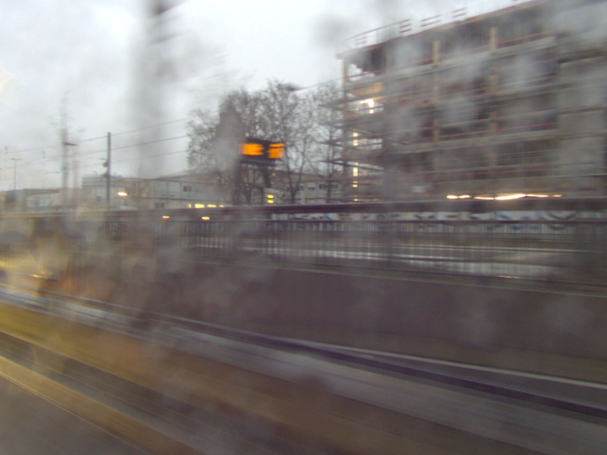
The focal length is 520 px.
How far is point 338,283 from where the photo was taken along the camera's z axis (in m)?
9.78

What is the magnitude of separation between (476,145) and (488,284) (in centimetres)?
3912

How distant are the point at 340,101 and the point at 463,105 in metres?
12.8

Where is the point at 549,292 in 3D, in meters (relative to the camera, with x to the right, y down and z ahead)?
(3.51, 0.89, 7.58)

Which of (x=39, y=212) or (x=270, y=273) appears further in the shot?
(x=39, y=212)

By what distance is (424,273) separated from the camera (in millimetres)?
9674

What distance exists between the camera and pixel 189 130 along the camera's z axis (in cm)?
6673

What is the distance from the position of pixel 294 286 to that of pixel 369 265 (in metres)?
1.76

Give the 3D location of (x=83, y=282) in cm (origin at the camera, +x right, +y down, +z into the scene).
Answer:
(-715, 174, 1668)

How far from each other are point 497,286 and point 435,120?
1710 inches

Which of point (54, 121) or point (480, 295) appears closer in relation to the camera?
point (480, 295)

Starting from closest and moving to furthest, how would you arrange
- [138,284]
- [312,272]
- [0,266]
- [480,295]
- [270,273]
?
[0,266], [480,295], [312,272], [270,273], [138,284]

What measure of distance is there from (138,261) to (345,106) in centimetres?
4487

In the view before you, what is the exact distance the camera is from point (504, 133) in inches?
1984

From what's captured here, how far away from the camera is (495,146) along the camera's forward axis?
4468 cm

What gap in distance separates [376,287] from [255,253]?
5528 mm

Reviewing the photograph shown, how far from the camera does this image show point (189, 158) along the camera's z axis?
6572 centimetres

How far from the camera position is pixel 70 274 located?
16970 mm

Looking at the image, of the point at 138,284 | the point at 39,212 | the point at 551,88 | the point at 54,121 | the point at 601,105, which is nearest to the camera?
the point at 138,284

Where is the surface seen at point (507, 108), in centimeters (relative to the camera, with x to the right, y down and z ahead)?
(1861, -1054, 4765)

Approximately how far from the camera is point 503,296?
26.0 ft

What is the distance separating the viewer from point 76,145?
21.1m

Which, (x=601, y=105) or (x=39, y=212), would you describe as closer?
(x=39, y=212)
